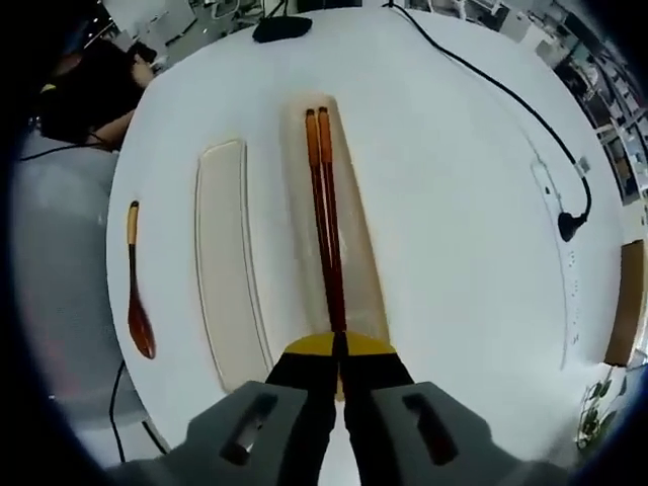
Q1. Depth of the white table at (456, 233) from the viewer? (Unit: cm) Reply in plain English.
A1. Depth: 15.7 centimeters.

Q2. What's the depth of the point at (419, 332) in this frame? (Unit: cm) Reply in plain English.
A2. It's roughly 14.3 centimeters from the lens.

Q3. What's the additional depth of the point at (357, 117) compared with the point at (326, 318)? (Unit: cm) Reply in plain English.
A3. Something like 3.3 centimeters.

Q4. What's the depth of the open wooden cutlery case at (359, 258) in this frame? (Unit: cm) Reply in plain English.
A4. That's 15.4 centimeters.

Q5. How far does the camera sit from the point at (282, 132)? (Unit: cm) Reply in plain English.
A5. Around 18.0 centimeters.

Q6. So how far away from us is the point at (284, 289) in this picture? (Unit: cm) Reply in plain English.
A6. Close to 15.3 centimeters.

